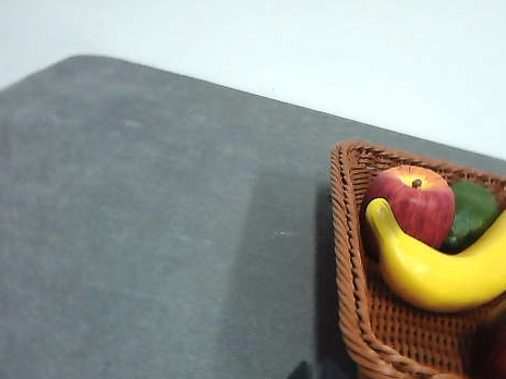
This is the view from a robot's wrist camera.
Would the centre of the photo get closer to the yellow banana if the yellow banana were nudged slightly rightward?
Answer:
no
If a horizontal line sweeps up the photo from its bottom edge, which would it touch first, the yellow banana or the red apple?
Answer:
the yellow banana
